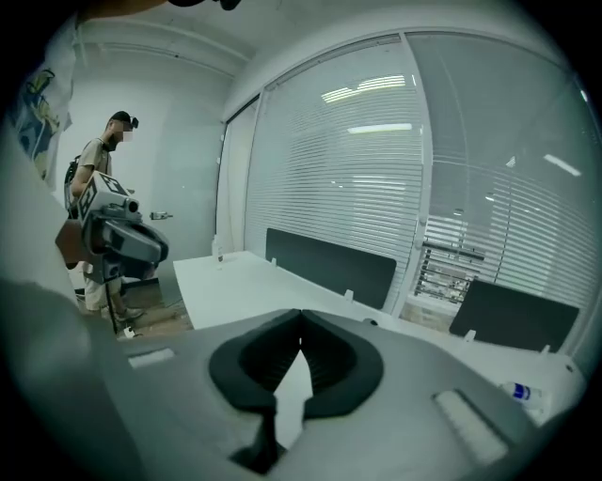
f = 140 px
- Could you check which is nearer to the camera, the spot at 329,203 or the spot at 379,193?
- The spot at 379,193, by the look of it.
- For this image, determine the depth of the spot at 272,147. Answer in inches.
- Roughly 37 inches.
- I'd like the distance from the camera to the spot at 429,189. Answer in inches.
- The camera is 16 inches from the spot at 429,189.
- Depth-wise, which is further back, the spot at 296,157 or the spot at 402,125?
- The spot at 296,157 sits farther back.
- Estimate how far from the lens the spot at 390,248 is. Answer in inches.
- 20 inches.
